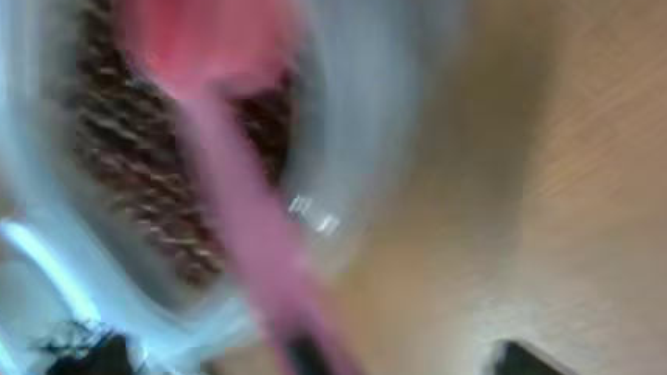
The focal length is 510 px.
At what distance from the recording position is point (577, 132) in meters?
0.125

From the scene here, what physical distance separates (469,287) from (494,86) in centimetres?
7.0

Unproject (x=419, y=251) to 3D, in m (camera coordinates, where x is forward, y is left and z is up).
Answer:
(0.176, -0.030, -0.022)

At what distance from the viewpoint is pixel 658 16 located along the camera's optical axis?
0.105 m

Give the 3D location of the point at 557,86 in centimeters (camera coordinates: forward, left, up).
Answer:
(12.3, -5.5, 2.5)

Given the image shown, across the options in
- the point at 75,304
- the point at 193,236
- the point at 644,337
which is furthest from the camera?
the point at 75,304

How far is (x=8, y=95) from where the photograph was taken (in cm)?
15.8

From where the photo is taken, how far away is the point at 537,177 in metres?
0.137

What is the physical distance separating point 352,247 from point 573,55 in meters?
0.107

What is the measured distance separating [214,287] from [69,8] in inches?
3.80

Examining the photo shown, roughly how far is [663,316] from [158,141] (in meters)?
0.150

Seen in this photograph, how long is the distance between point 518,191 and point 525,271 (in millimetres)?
27

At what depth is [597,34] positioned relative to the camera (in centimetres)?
11.3

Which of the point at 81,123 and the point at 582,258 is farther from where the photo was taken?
the point at 81,123

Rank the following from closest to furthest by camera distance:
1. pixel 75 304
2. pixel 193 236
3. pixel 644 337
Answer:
1. pixel 644 337
2. pixel 193 236
3. pixel 75 304

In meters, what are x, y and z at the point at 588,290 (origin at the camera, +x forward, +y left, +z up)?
(0.143, -0.071, -0.029)

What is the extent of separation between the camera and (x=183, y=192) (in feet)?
0.513

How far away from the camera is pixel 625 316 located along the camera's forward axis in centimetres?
13.9

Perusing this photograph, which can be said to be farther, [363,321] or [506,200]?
[363,321]

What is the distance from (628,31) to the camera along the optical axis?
10.9cm

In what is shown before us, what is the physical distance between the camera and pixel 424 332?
0.193 meters
